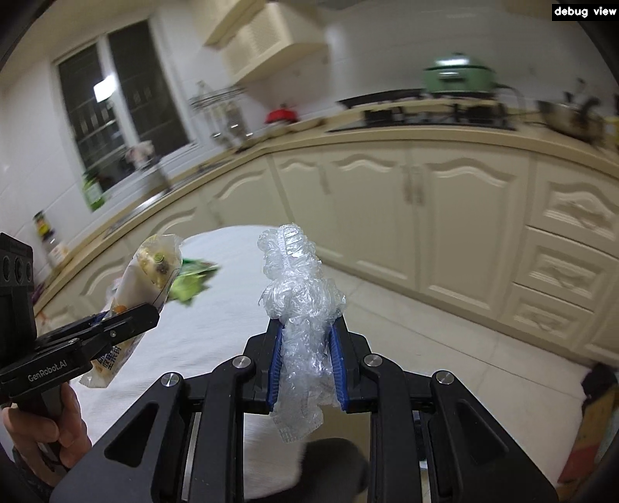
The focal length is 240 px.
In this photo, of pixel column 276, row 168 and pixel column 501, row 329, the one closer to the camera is pixel column 501, row 329.
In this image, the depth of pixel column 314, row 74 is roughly 1249 mm.
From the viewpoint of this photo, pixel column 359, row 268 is 1250 mm away.
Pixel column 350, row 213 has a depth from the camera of 1051 mm.
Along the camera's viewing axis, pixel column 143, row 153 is 1124 mm out.
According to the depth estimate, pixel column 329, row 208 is 1139 mm from the camera.
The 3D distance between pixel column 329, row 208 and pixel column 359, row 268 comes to 366 mm.
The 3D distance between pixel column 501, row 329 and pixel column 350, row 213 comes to 881 mm.
